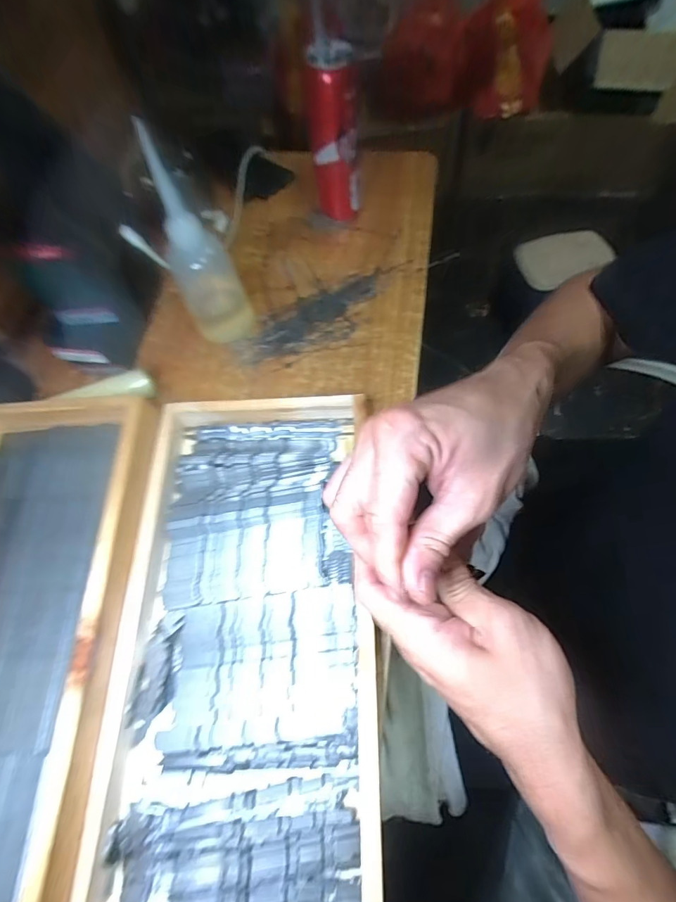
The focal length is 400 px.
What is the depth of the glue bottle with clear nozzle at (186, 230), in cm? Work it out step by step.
Edge pixels: (135, 117), (233, 343)
True size ≈ 23.0 cm
Size in the image = √((233 - 135)² + (343 - 117)²) = 246 px
Distance from the camera = focal length · true size / size in the image = 400 · 23.0 / 246 = 37.4 cm
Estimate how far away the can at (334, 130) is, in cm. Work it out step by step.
Edge pixels: (329, 39), (339, 222)
True size ≈ 20.7 cm
Size in the image = √((339 - 329)² + (222 - 39)²) = 183 px
Distance from the camera = focal length · true size / size in the image = 400 · 20.7 / 183 = 45.2 cm
